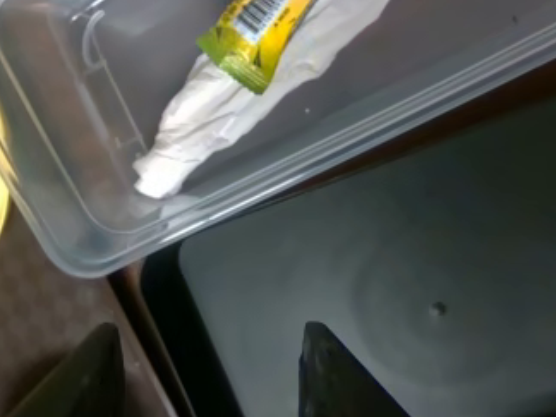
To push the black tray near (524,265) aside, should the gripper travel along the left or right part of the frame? right
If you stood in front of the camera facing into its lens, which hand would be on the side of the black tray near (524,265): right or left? left
